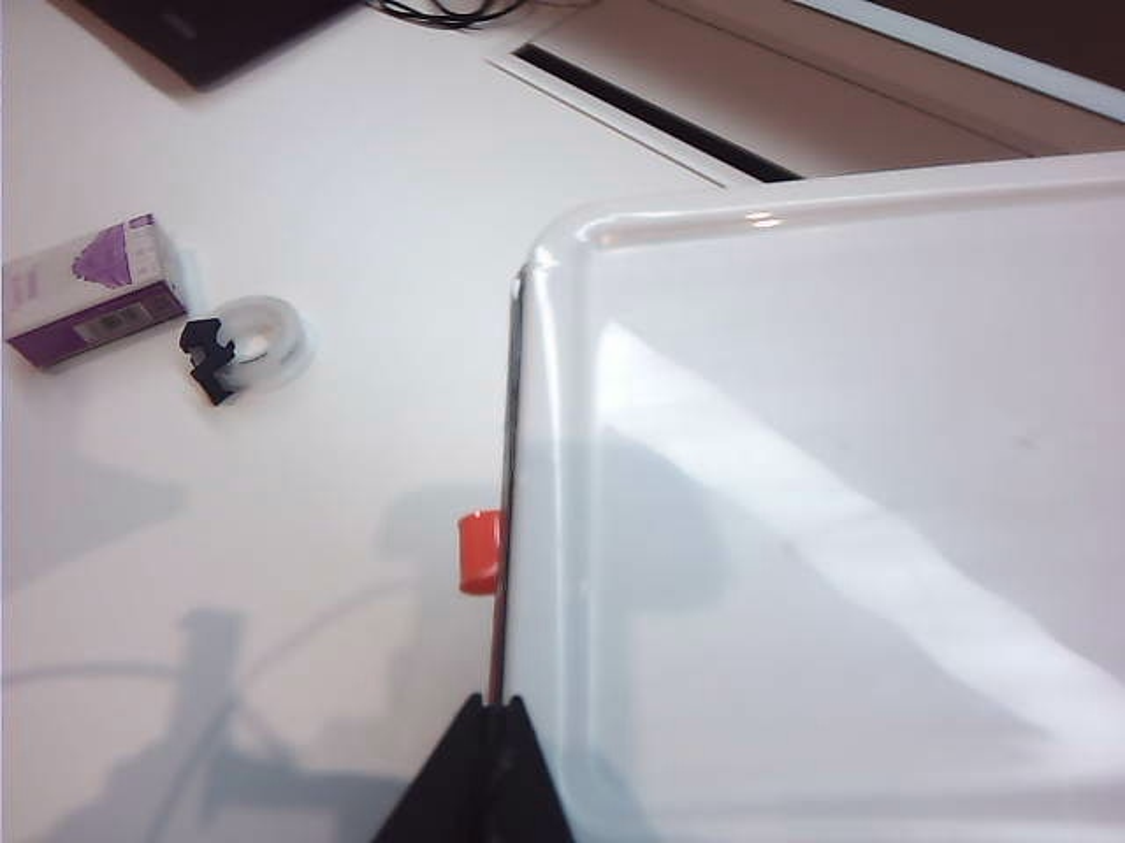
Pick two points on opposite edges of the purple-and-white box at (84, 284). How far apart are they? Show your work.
Physical span ≈ 5.3 cm
Edge pixels: (69, 242), (105, 343)
Span in pixels = sqrt((105 - 69)^2 + (343 - 242)^2) = 107 px
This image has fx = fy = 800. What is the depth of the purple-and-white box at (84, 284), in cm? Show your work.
Depth = focal length * physical span / span in pixels = 800 * 5.3 / 107 = 39.6 cm
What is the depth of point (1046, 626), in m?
0.113
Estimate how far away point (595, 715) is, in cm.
11.2
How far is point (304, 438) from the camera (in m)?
0.341
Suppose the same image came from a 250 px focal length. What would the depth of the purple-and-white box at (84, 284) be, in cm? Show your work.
Depth = focal length * physical span / span in pixels = 250 * 5.3 / 107 = 12.4 cm
